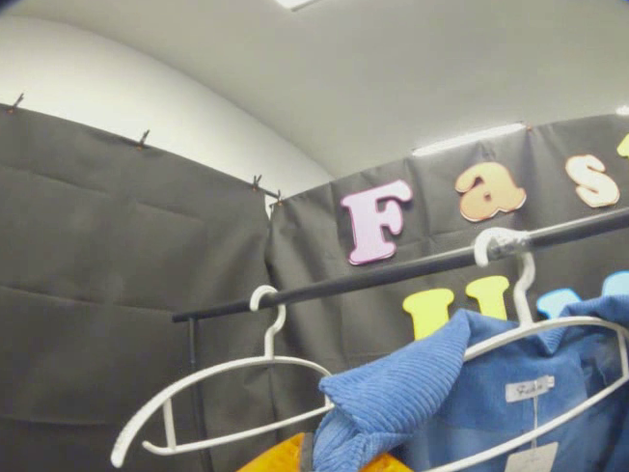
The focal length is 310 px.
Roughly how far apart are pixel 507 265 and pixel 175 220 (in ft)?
3.92

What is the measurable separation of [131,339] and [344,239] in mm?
893

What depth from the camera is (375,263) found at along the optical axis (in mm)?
1116

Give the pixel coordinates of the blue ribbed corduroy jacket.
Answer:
[398, 393]

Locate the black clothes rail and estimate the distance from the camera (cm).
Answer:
(380,276), 29.9 cm

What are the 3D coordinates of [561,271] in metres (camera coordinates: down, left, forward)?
(0.093, -0.733, 0.692)

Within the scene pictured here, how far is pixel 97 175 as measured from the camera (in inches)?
36.85

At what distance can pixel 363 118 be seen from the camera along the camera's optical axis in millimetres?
2656

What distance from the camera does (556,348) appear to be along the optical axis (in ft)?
0.64

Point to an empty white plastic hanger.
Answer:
(215,402)

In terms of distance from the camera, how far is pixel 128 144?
3.646 feet

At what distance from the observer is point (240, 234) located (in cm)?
137.0

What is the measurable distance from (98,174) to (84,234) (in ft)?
0.97

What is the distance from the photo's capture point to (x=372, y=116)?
2626mm

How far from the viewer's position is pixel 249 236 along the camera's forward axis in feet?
4.59

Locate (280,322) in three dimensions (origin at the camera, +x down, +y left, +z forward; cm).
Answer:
(13.1, 4.6, 39.4)

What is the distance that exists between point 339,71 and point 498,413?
2615 millimetres

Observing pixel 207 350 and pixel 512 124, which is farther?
pixel 512 124

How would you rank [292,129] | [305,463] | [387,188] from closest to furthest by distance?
[305,463] < [387,188] < [292,129]

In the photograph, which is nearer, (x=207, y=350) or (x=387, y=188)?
(x=207, y=350)
